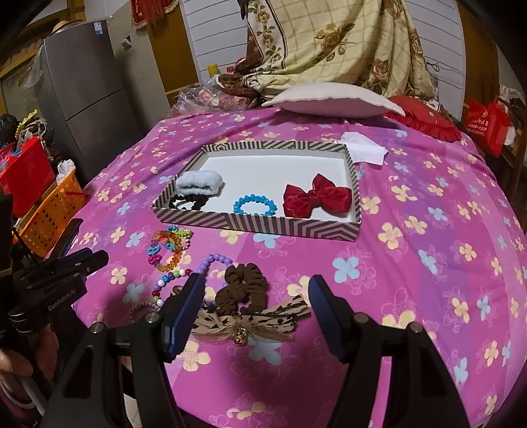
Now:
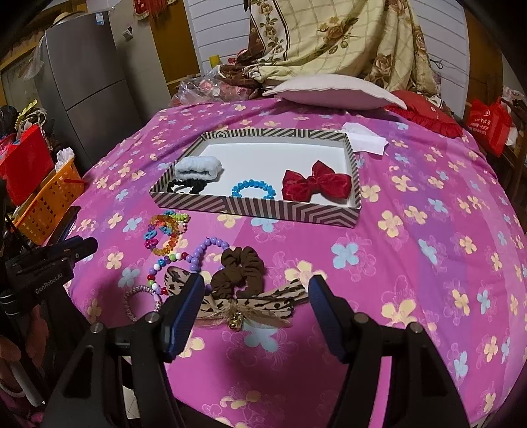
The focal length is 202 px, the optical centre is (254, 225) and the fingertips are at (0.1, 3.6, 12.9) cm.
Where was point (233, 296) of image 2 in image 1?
[237, 312]
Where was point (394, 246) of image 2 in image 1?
[394, 257]
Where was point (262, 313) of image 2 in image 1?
[265, 329]
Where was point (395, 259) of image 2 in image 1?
[395, 271]
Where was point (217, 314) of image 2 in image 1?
[222, 330]
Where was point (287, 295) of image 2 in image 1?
[290, 311]
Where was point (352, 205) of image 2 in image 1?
[353, 219]
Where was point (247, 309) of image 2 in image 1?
[251, 325]
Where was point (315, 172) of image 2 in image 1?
[315, 186]
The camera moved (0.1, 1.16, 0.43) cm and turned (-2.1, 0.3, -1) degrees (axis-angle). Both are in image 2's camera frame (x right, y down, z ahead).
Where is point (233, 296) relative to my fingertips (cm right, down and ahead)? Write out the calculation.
Match in image 1: (237, 312)
Lens distortion: small
Corrected for the turn = (237, 312) rotated by (2.1, -0.3, 1) degrees = (235, 303)
Disparity in y = 303 - 296 = 7 px, too small to triangulate
Estimated depth ≈ 21.0 cm
Right of the camera ≈ -2.3 cm
Down from the camera ≈ 7.8 cm
From the fingertips = (right, down, depth) - fingertips = (-2.3, 7.8, 21.0) - (0.1, 3.6, 12.9) = (-2.4, 4.2, 8.1) cm
Between the fingers? no
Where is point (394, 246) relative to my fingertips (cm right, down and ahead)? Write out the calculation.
Match in image 1: (394, 257)
Lens distortion: too large to triangulate
Estimated depth ≈ 21.4 cm
Right of the camera ≈ 18.0 cm
Down from the camera ≈ 2.7 cm
From the fingertips = (right, down, depth) - fingertips = (18.0, 2.7, 21.4) - (0.1, 3.6, 12.9) = (17.9, -0.9, 8.5) cm
Between the fingers? no
